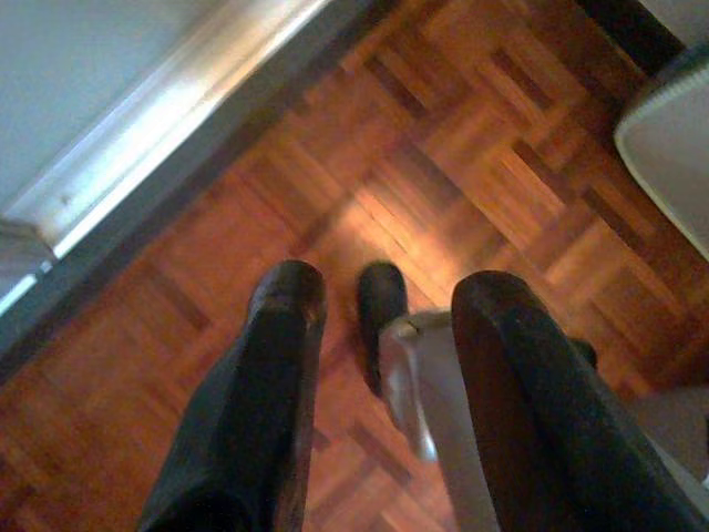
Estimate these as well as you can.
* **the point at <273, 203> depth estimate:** 0.639m
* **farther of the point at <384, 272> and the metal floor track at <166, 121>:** the point at <384, 272>
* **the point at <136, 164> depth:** 0.535m
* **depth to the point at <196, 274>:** 0.630m
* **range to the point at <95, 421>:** 0.616m
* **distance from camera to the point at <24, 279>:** 0.543m
